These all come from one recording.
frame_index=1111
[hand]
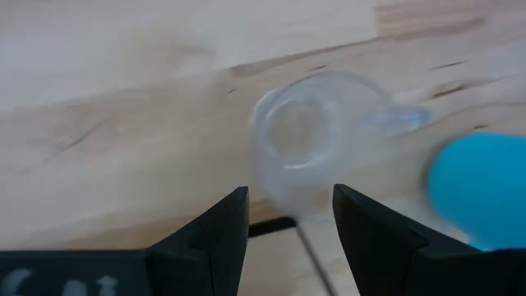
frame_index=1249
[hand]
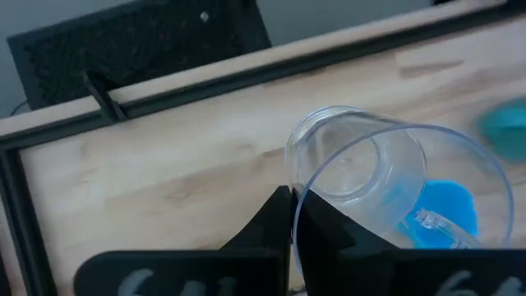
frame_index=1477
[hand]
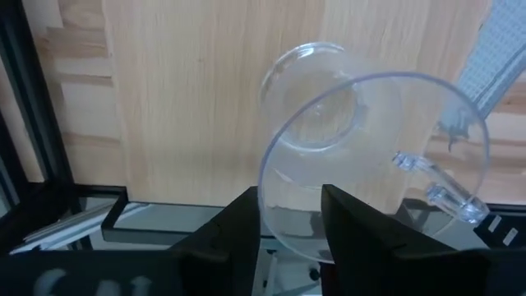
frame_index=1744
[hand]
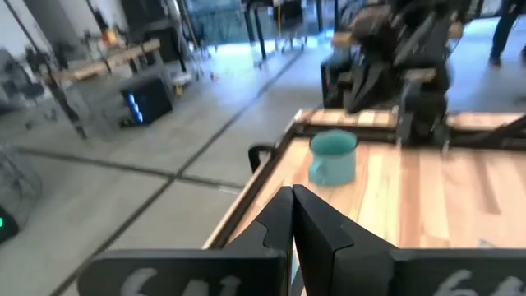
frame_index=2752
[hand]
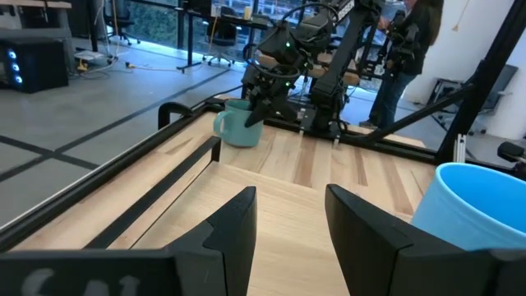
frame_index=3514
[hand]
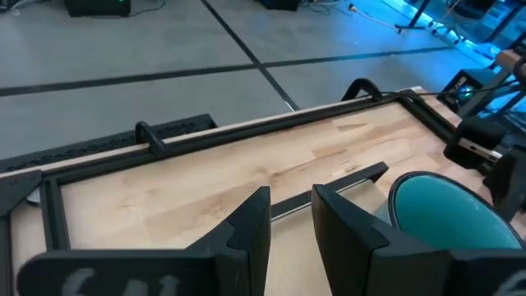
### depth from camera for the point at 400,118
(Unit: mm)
753

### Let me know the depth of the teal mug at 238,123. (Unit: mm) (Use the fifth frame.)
625

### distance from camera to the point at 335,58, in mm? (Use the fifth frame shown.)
727

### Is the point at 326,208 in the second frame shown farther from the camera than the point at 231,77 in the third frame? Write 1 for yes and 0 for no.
0

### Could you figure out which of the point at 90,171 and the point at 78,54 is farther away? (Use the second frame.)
point at 78,54

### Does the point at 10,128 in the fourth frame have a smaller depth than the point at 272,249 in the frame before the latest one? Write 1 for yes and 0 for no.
0

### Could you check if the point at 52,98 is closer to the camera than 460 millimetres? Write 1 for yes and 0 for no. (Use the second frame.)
0

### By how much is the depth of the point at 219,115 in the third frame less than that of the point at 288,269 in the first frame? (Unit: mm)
73

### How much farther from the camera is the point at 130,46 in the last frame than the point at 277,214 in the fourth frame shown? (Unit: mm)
2005

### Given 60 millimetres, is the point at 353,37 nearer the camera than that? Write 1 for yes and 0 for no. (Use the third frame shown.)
0

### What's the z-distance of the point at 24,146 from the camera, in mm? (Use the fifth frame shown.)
1962

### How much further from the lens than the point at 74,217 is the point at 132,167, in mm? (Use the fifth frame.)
132

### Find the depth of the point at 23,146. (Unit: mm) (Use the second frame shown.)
351

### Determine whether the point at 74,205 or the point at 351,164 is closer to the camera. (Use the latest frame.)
point at 74,205

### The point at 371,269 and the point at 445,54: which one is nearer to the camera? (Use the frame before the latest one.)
point at 371,269

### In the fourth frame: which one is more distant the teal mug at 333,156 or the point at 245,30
point at 245,30

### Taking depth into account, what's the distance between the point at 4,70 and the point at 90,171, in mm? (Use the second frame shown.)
579

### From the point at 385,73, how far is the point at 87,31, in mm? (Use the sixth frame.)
2876

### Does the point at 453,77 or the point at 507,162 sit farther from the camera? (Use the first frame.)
point at 453,77

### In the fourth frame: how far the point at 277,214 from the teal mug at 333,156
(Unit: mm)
525

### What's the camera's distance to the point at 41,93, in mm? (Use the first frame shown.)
180

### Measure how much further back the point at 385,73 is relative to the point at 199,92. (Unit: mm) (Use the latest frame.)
1037

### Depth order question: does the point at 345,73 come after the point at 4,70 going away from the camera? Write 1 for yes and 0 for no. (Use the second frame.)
0

